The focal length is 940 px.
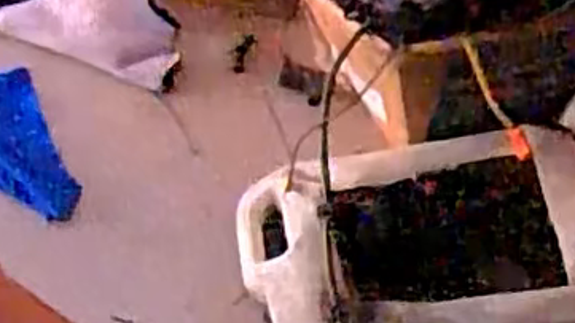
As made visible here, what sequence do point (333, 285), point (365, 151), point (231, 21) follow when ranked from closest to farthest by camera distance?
point (333, 285), point (365, 151), point (231, 21)

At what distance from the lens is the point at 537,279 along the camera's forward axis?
0.915 metres

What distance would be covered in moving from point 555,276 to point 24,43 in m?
0.655

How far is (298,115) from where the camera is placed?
3.536ft

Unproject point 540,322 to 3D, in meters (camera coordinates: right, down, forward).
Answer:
(0.235, 0.151, 0.897)

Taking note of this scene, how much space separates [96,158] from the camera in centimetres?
108.1

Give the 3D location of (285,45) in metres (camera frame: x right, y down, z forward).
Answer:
(-0.004, -0.137, 1.137)

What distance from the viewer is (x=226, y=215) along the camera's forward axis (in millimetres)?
1026

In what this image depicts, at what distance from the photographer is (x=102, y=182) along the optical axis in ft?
3.502

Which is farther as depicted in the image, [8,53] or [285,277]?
[8,53]

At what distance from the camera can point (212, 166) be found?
3.446 feet

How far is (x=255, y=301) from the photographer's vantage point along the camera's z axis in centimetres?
99.2

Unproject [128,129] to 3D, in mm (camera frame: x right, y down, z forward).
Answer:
(-186, -37, 1088)

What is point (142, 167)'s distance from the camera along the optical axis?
106.5 centimetres

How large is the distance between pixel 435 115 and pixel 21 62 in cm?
49.0

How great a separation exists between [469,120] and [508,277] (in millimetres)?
163

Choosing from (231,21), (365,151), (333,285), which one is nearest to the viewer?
(333,285)

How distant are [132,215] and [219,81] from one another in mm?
198

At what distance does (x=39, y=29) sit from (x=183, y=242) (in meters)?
0.329

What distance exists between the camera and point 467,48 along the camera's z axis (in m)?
0.885

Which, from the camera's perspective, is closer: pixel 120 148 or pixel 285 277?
pixel 285 277

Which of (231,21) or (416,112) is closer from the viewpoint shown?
(416,112)

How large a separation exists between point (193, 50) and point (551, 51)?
0.440m
